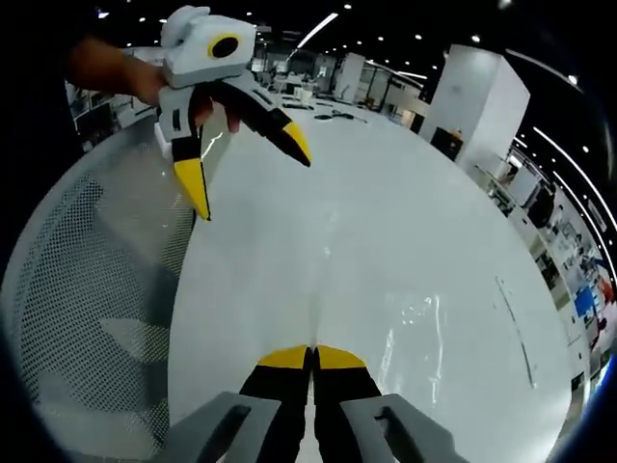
Tell me by how much point (x=257, y=191) is farther from the camera than point (x=334, y=267).
(1) 1.9 cm
(2) 3.7 cm
(3) 6.9 cm
(4) 1.0 cm
3
I'd like the distance from the camera to the bag at (x=410, y=323).
(1) 22.5 cm
(2) 47.7 cm
(3) 10.6 cm
(4) 5.0 cm
1
Can you estimate how far the bag at (x=410, y=323) is from point (x=257, y=191)?
(1) 30.6 cm
(2) 90.4 cm
(3) 52.6 cm
(4) 17.8 cm
1
What's the z-distance of point (x=163, y=275) from the camera?
(1) 118.6 cm
(2) 64.9 cm
(3) 35.5 cm
(4) 19.4 cm
4
Give me the depth of point (x=343, y=240).
(1) 13.5 cm
(2) 29.4 cm
(3) 64.1 cm
(4) 6.2 cm
2
In this picture, how far from the camera is point (x=295, y=146)?
(1) 19.1 cm
(2) 9.0 cm
1
Which is nearest the camera out of point (x=288, y=252) and point (x=293, y=170)?
(1) point (x=293, y=170)
(2) point (x=288, y=252)
2
